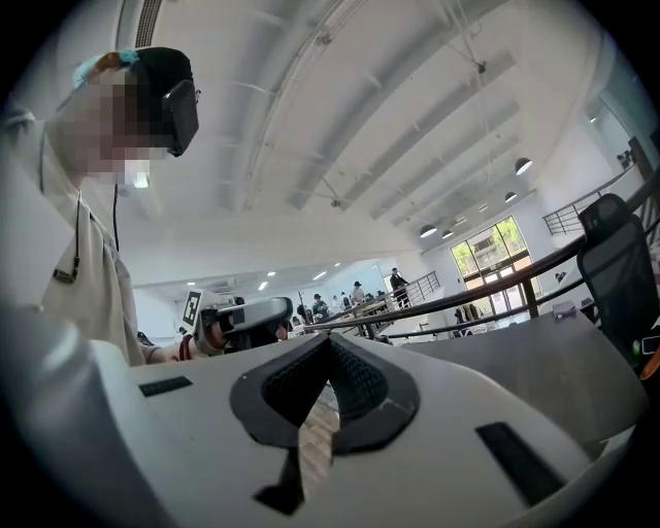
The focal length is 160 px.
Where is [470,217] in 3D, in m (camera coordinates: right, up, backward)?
(5.608, 1.667, -4.904)

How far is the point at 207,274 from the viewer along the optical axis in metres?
2.089

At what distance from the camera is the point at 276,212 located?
320.4cm

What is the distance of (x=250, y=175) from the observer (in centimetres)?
206.2

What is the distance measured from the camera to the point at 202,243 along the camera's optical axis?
2.186m

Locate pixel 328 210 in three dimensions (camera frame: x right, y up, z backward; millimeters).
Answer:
(-55, 1289, -4100)

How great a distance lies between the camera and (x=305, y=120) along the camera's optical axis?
1.857 metres

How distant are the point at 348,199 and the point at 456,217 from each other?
4911 millimetres

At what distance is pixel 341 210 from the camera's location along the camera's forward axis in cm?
433.7

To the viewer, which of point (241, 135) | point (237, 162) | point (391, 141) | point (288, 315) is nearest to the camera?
point (288, 315)

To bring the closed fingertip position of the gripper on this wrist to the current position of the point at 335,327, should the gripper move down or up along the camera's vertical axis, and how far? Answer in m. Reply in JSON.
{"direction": "down", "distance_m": 0.860}

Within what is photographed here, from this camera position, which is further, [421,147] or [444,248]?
[444,248]

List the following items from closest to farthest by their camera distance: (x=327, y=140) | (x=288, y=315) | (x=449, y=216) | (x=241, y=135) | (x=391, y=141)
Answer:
1. (x=288, y=315)
2. (x=241, y=135)
3. (x=327, y=140)
4. (x=391, y=141)
5. (x=449, y=216)

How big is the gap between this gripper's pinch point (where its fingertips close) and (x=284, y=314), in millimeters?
92

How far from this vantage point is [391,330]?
4.054 meters

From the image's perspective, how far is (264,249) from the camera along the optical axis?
279.6cm

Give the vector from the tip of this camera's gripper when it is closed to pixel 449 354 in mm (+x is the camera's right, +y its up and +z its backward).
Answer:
(692, -500, -585)

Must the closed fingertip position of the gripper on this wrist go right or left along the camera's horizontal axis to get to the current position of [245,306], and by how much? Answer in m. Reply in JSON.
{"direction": "left", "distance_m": 0.105}

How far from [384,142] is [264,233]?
10.032ft

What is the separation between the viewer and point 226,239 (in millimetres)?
2445

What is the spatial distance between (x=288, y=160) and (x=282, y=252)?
1693mm

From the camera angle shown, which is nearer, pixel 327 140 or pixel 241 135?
pixel 241 135

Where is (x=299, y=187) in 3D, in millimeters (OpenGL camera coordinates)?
(-655, 1519, -3112)

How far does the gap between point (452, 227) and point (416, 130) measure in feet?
15.736

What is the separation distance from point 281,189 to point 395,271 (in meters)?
4.627

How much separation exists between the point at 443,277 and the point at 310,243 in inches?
236.70

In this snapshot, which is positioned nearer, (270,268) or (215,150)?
(215,150)
